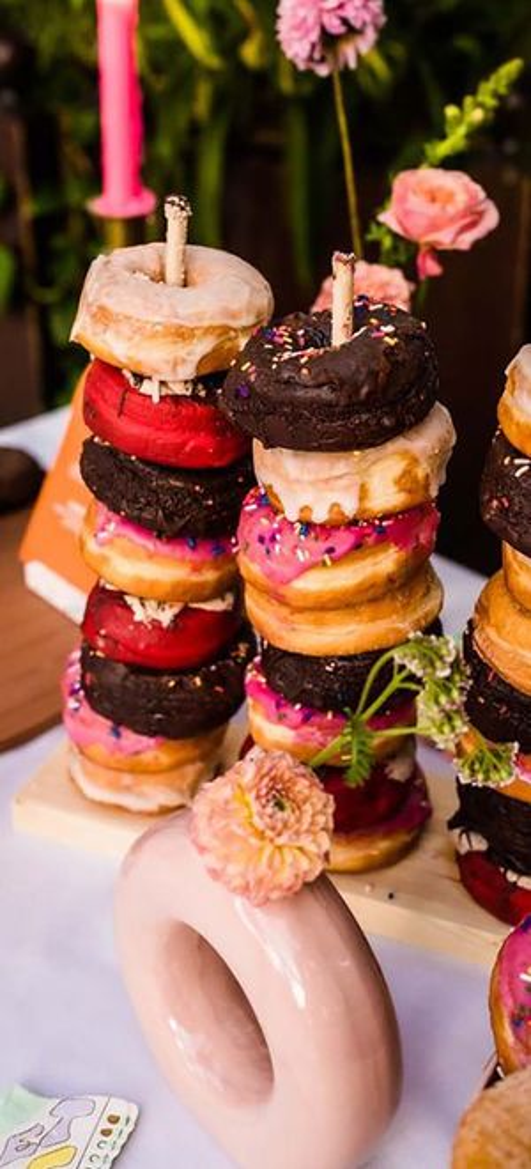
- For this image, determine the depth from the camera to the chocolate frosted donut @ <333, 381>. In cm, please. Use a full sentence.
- The distance between the lens and the chocolate frosted donut @ <333, 381> is 93 centimeters.
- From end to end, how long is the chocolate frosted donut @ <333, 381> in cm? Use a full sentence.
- From one end to the other, the chocolate frosted donut @ <333, 381> is roughly 9 centimeters.
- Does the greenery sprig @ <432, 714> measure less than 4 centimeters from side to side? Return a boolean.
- False
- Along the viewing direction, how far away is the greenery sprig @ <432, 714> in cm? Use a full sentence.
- From where the picture was taken, the greenery sprig @ <432, 714> is about 92 centimeters away.
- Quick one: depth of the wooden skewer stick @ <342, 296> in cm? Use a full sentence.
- The image puts the wooden skewer stick @ <342, 296> at a depth of 93 centimeters.
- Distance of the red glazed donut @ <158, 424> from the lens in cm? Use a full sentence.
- The red glazed donut @ <158, 424> has a depth from the camera of 101 centimeters.
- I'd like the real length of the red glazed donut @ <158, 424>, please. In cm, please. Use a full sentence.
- In the real world, the longest dimension of the red glazed donut @ <158, 424> is about 8 centimeters.
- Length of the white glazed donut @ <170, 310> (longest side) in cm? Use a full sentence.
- The estimate for the length of the white glazed donut @ <170, 310> is 9 centimeters.
